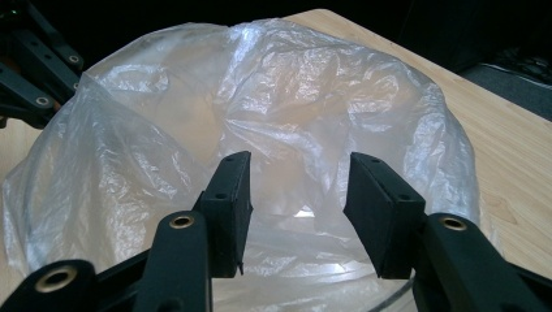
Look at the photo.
<question>distance from camera to point (418, 20)?</question>
<answer>roughly 4.3 feet</answer>
<question>I'd like the distance from the camera to point (551, 90).</question>
<answer>roughly 4.8 feet</answer>
<question>need distance point (423, 52) to point (462, 51)</question>
<answer>roughly 0.6 feet</answer>
<question>What distance is point (458, 38) from the camera at?</question>
<answer>roughly 4.1 feet</answer>
<question>Compute the depth of point (55, 70) in camera coordinates.</question>
<answer>roughly 0.6 feet</answer>
<question>Point (518, 163) is less than 1.7 feet from camera, true?</question>
<answer>yep</answer>
<question>Range to point (462, 51)?</question>
<answer>roughly 4.5 feet</answer>
<question>From where this photo was taken, how far away is point (423, 52)?</question>
<answer>roughly 4.5 feet</answer>
